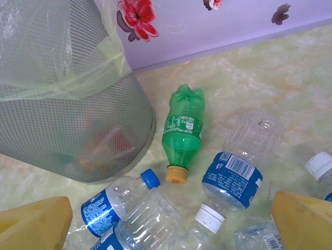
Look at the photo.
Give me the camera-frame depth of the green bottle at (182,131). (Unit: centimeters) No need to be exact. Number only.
29

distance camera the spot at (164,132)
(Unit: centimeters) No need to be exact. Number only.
31

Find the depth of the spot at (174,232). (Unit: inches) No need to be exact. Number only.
10

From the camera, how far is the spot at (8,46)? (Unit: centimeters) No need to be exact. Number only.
14

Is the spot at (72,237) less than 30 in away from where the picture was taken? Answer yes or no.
Yes.

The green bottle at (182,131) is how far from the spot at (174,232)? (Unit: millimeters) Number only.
133

